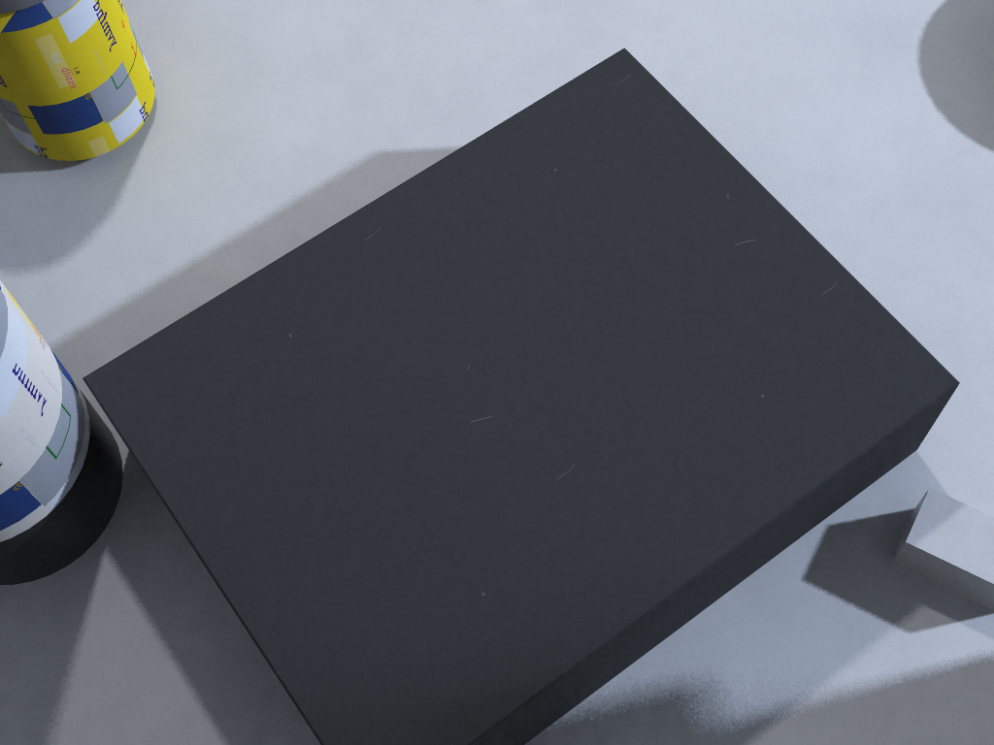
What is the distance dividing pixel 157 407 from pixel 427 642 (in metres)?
0.122

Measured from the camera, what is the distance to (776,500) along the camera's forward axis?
1.372 ft

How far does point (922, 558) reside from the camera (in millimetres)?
453

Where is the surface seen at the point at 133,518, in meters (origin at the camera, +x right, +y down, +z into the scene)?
(-0.134, 0.054, 0.485)

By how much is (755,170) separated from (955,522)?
6.73 inches

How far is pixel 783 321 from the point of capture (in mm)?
447

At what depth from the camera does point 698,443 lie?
1.403 ft

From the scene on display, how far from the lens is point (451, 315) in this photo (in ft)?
1.483

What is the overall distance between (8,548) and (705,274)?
256 mm

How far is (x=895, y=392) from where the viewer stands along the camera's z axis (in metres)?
0.433

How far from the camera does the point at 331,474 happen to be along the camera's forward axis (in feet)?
1.402

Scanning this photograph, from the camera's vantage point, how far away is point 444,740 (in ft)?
1.274

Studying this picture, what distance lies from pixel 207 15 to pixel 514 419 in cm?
27.2

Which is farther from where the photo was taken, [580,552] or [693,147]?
[693,147]

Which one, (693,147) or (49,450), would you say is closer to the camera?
(49,450)

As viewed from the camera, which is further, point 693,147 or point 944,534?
point 693,147

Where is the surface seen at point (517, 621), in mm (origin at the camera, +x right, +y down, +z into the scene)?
(6, 76, 404)

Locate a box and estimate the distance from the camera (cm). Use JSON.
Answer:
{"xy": [518, 418], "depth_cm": 43.4}
